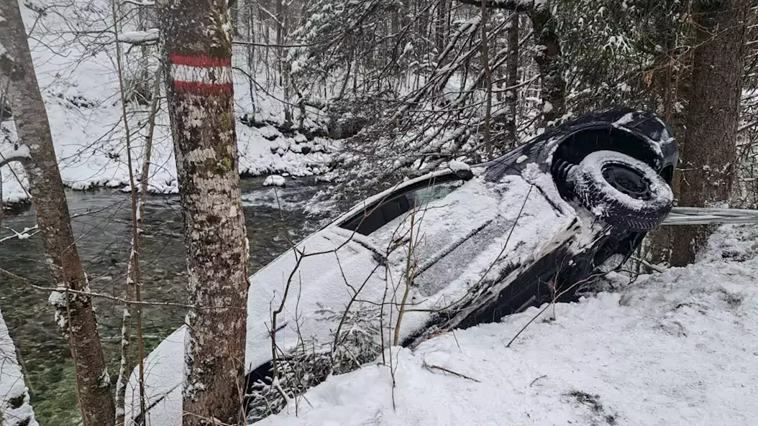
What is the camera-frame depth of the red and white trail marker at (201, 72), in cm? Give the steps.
Edges: (171, 74), (232, 75)
Actual size across the view: about 27.7 cm
Size in the image = sqrt((232 - 171)^2 + (75 - 74)^2) = 61 px
Focal length: about 480 px
Depth = focal length * actual size / size in the image = 480 * 27.7 / 61 = 218.0 cm
